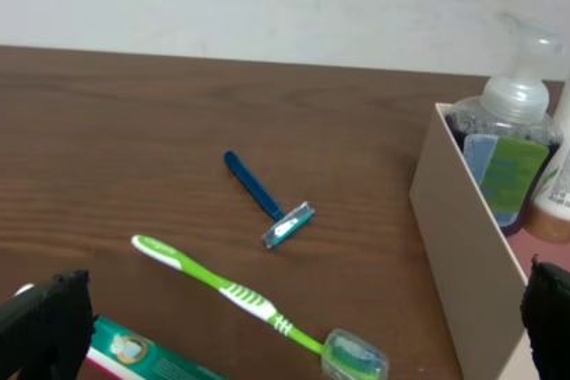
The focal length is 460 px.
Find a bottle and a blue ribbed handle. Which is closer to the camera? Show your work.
Bottle: pixel (509, 136), depth ≈ 30.6 cm
Blue ribbed handle: pixel (254, 186), depth ≈ 37.4 cm
Depths: 30.6 < 37.4
Closer to the camera: bottle
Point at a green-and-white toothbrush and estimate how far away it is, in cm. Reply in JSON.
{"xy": [354, 349], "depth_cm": 24.4}
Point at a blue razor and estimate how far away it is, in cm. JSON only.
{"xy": [288, 221], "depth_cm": 33.5}
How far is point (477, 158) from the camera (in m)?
0.32
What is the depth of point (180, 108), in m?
0.49
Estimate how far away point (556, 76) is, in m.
0.66
